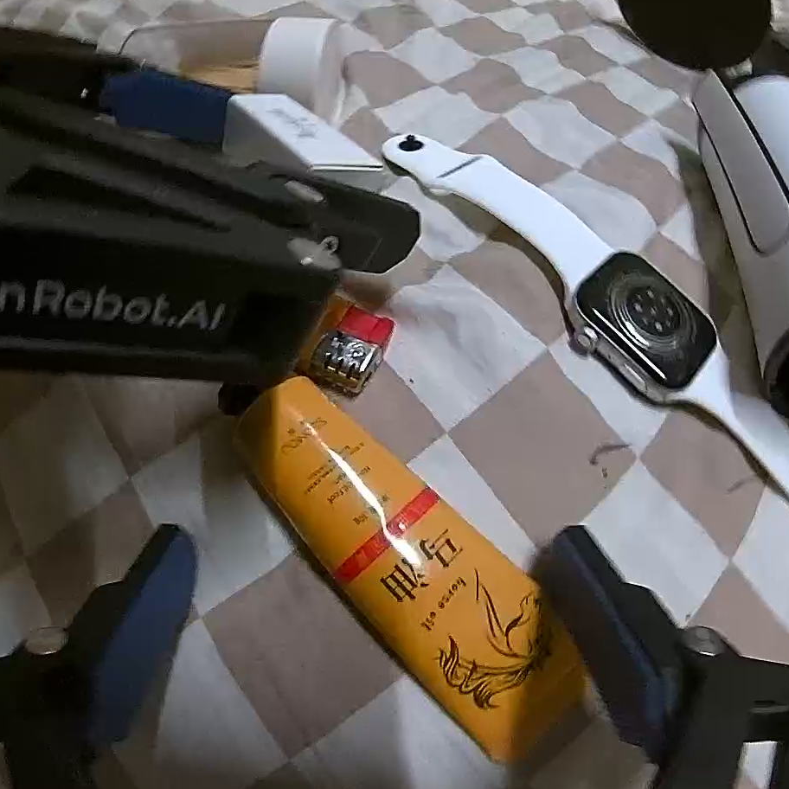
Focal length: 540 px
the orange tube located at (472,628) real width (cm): 3
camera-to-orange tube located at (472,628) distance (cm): 10
